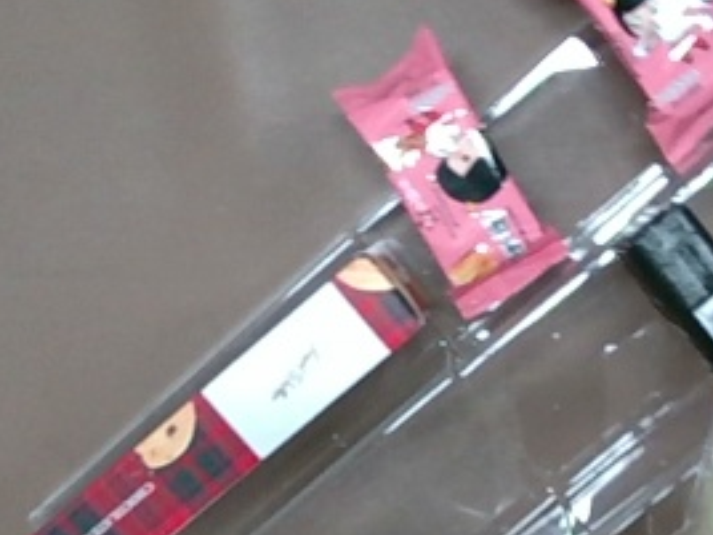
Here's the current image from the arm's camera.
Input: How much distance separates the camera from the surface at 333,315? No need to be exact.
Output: The depth of the surface at 333,315 is 44 centimetres.
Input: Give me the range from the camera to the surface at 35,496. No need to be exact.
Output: The depth of the surface at 35,496 is 58 centimetres.
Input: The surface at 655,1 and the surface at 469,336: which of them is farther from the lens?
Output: Comparing the surface at 469,336 and the surface at 655,1, the more distant object is the surface at 469,336.
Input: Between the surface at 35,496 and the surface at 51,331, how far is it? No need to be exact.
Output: As the crow flies, the surface at 51,331 to the surface at 35,496 is 9 centimetres.
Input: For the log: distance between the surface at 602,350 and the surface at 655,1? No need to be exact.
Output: As the crow flies, the surface at 602,350 to the surface at 655,1 is 18 centimetres.
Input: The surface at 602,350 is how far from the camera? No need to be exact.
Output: The surface at 602,350 is at a depth of 53 centimetres.
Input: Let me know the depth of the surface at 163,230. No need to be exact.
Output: By my estimate, the surface at 163,230 is 56 centimetres from the camera.
